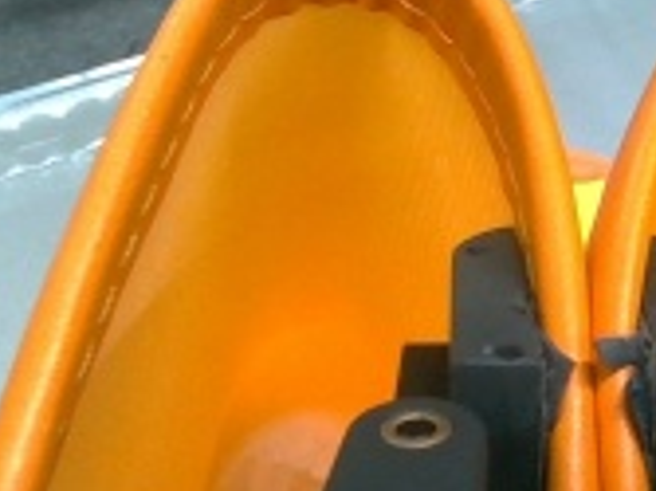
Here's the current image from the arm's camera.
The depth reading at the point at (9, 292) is 302 millimetres.
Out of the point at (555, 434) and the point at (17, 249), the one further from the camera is the point at (17, 249).
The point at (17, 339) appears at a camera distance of 295 millimetres.
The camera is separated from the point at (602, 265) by 95 millimetres.
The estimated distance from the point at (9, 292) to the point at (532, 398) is 251 millimetres.
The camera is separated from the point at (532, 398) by 82 millimetres.
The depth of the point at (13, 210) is 316 millimetres.
